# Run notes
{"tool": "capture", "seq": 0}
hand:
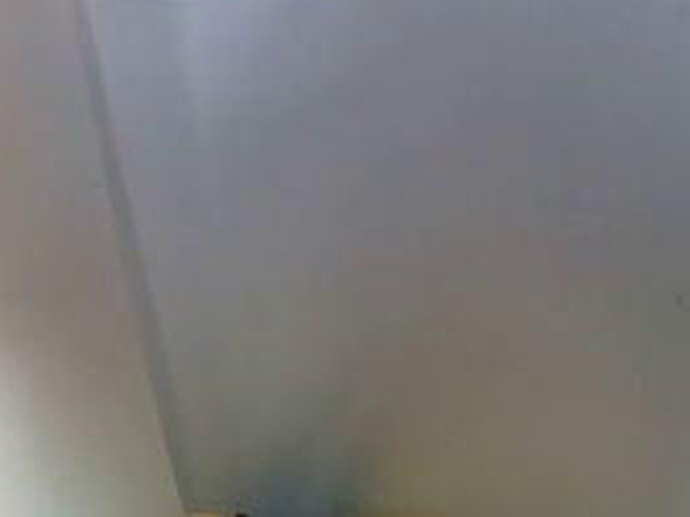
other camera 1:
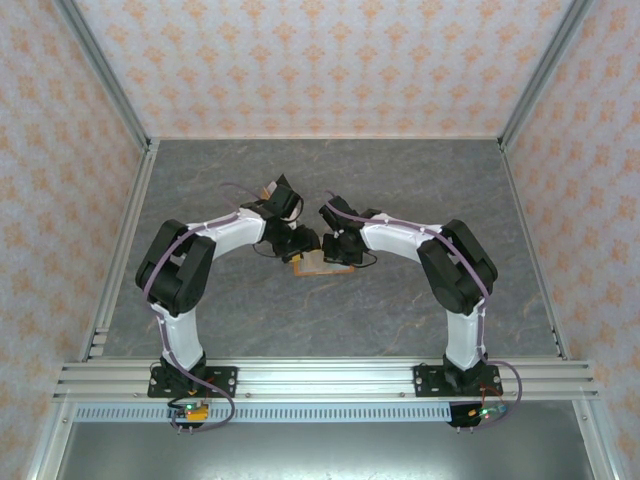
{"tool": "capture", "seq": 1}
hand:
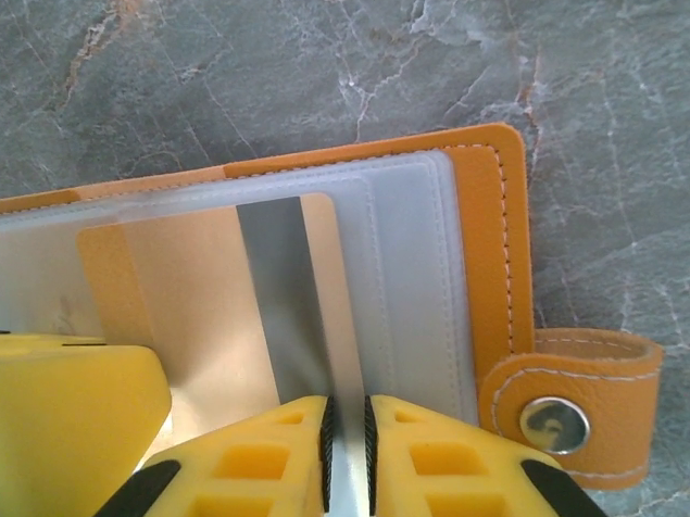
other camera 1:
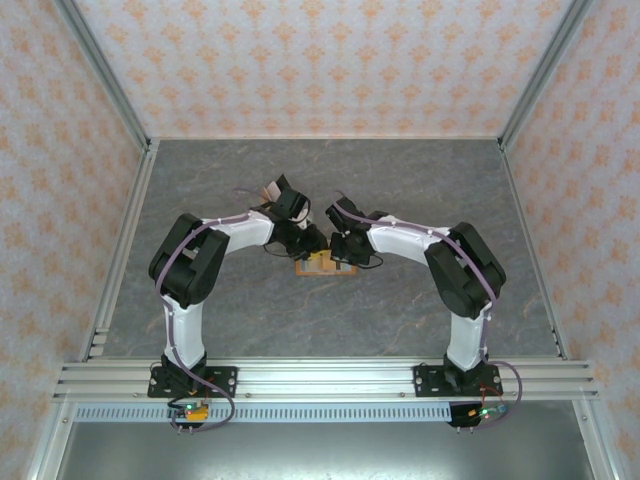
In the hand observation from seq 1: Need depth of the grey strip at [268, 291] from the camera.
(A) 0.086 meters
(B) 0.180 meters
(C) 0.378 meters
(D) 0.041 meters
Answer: A
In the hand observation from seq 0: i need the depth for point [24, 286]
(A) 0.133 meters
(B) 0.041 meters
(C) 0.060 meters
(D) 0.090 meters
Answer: D
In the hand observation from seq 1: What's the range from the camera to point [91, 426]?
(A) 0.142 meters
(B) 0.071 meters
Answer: B
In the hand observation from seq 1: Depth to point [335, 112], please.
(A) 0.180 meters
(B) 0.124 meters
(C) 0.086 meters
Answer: C
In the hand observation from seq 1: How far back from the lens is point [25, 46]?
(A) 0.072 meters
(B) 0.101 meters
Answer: B
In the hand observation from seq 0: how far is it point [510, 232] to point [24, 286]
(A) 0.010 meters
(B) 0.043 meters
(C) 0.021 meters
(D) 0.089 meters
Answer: B
